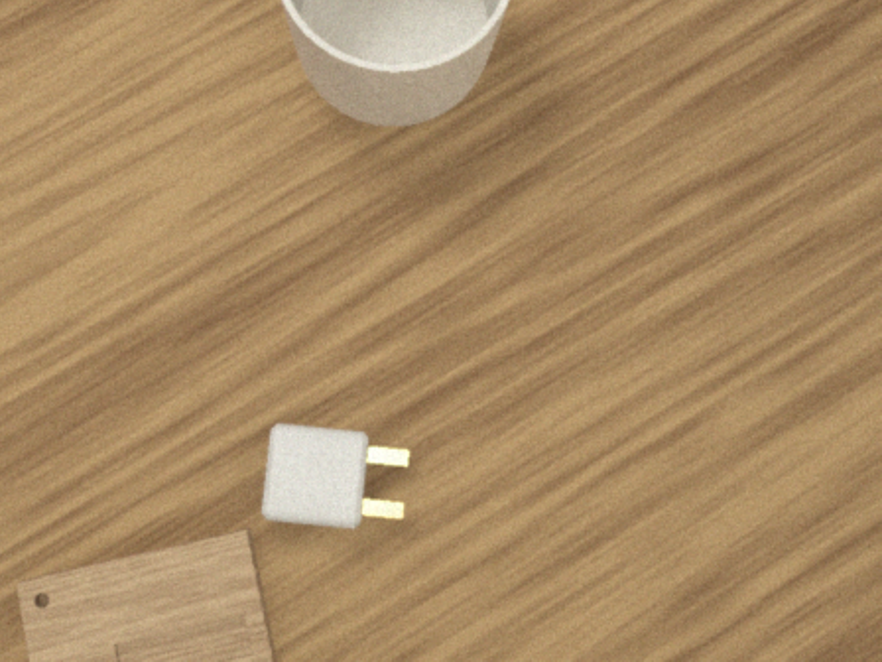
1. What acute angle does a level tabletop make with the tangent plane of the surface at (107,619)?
Around 0°
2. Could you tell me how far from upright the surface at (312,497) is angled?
Around 90°
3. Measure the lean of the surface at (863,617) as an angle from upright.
Around 90°
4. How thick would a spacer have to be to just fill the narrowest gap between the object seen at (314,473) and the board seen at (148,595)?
Around 0.4 in
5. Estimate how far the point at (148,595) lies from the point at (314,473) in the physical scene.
Around 3.4 in
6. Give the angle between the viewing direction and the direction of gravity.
Around 7°
